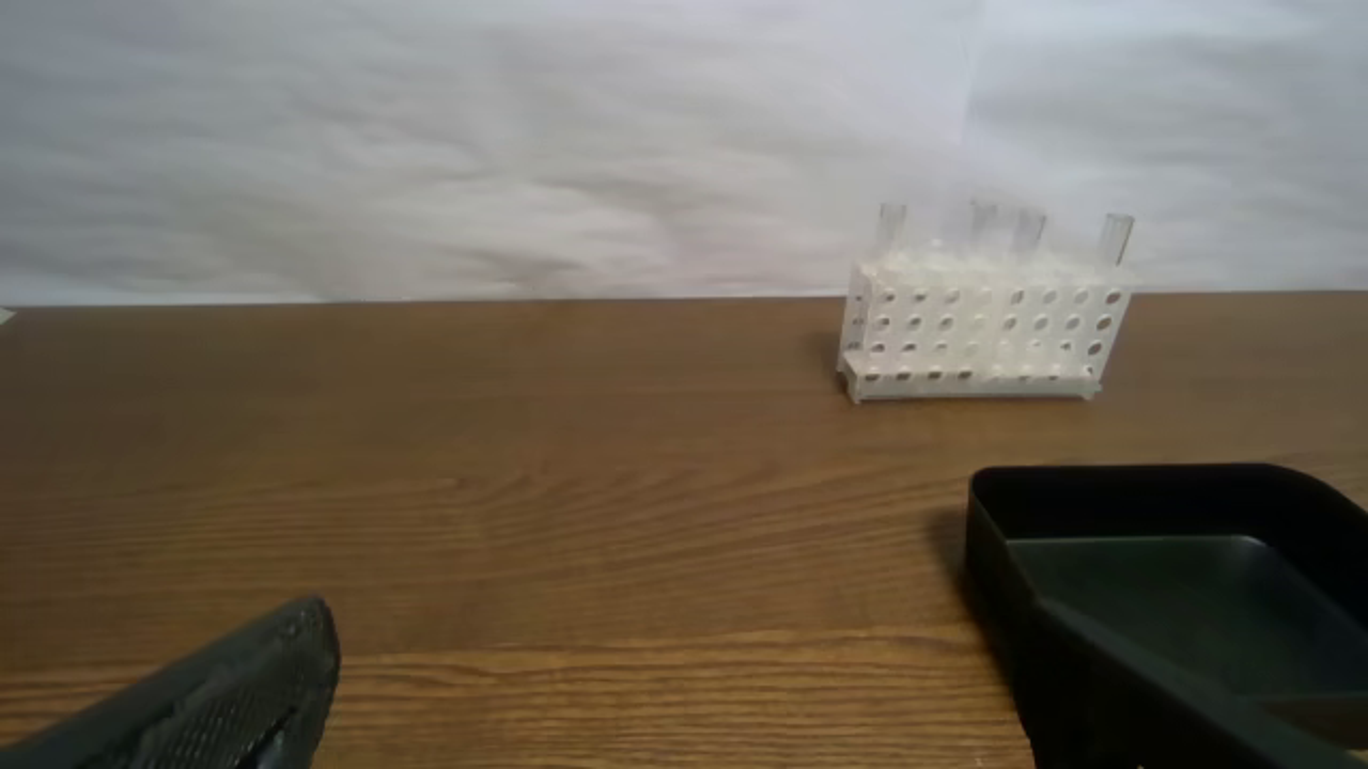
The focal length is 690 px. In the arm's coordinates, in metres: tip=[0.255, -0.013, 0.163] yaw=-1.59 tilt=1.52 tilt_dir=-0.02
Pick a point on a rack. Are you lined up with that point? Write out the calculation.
Rack: pixel (984, 330)
Where the gripper would land if lowered straight down: below the image
Offset right in the image ~ 0.207 m
Offset up in the image ~ 0.373 m
Image right, in the arm's axes = (cos(yaw), sin(yaw)) = (cos(-1.59), sin(-1.59)) = (-0.019, -1.000)
Image up, in the arm's axes = (-sin(yaw), cos(yaw)) = (1.000, -0.019)
Move = offset right * image right + offset up * image up = 0.207 * (-0.019, -1.000) + 0.373 * (1.000, -0.019) = (0.369, -0.214) m
Goal = tip + move = (0.255, -0.013) + (0.369, -0.214) = (0.624, -0.227) m
Distance to move = sqrt(0.369**2 + (-0.214)**2) = 0.427 m
Lined up (within 0.02 m)? 0.427 >= 0.02, so no
